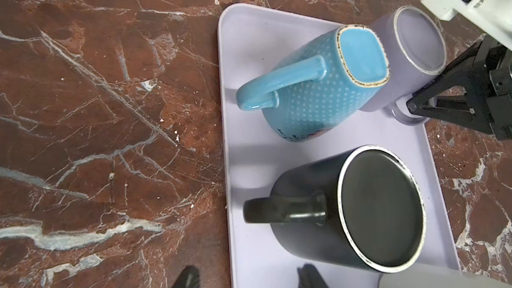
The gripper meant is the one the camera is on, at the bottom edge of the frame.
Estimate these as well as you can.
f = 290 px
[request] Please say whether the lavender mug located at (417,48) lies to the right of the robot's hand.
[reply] Yes.
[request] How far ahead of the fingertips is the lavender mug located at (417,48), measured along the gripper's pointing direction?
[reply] 0.224 m.
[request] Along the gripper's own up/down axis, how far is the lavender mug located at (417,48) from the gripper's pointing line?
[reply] Up by 0.018 m.
